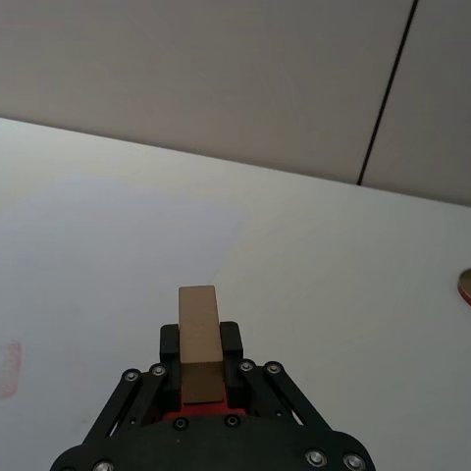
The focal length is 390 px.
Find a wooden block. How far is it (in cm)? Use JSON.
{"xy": [200, 336], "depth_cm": 16.6}
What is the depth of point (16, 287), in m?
0.279
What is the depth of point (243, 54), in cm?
42.0
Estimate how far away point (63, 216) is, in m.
0.360
